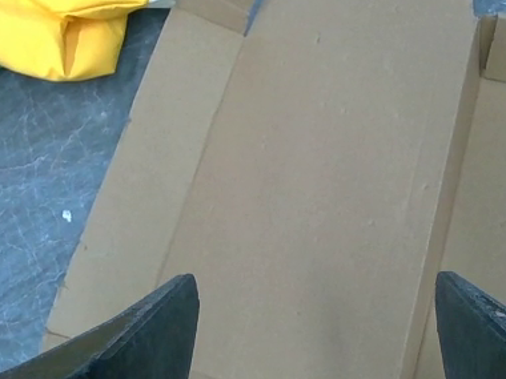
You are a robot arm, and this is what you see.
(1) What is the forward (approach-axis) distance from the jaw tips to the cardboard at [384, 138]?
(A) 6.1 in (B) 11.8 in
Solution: A
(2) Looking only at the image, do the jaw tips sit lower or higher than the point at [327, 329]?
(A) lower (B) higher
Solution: B
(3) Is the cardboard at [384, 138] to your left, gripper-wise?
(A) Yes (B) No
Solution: B
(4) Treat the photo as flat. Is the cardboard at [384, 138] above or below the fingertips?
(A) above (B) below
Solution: A
